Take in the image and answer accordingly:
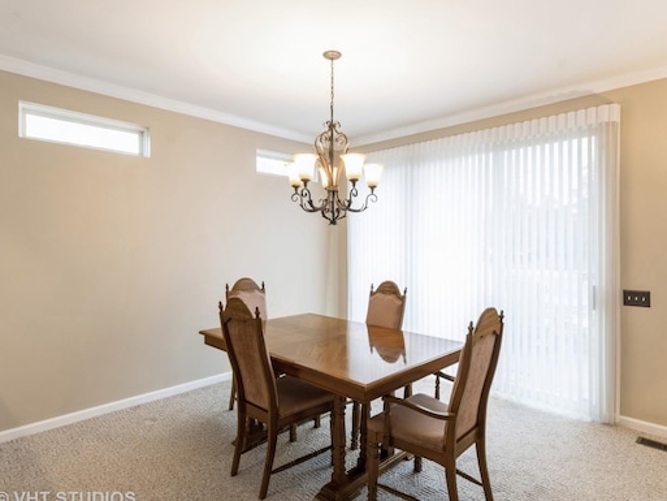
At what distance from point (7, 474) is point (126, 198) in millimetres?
2104

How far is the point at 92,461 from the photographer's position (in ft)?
9.23

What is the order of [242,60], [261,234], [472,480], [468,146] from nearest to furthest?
[472,480] → [242,60] → [468,146] → [261,234]

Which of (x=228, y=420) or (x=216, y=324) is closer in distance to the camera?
(x=228, y=420)

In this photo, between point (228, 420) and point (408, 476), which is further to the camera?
point (228, 420)

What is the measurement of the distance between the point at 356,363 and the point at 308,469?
2.86ft

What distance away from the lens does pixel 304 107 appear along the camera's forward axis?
13.0 feet

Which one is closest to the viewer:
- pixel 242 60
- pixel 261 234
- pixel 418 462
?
pixel 418 462

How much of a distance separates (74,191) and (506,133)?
12.2ft

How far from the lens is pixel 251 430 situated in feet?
9.94

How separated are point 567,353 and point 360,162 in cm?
238

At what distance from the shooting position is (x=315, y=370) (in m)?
2.22

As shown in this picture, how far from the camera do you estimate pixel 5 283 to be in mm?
3144

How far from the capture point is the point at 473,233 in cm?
387

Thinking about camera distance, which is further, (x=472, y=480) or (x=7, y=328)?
(x=7, y=328)

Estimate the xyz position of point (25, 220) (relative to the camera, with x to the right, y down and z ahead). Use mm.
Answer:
(-2277, -223, 3214)

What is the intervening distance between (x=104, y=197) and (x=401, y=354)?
9.16 ft

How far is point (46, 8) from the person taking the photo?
2.44m

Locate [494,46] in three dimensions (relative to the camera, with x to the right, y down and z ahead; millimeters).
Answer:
(1086, -1370, 2624)

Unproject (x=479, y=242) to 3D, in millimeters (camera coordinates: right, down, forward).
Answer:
(1424, -76, 3824)

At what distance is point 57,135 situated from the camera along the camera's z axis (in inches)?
134

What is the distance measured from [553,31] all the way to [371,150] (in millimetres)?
2738

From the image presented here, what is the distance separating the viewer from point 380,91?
3.52 m
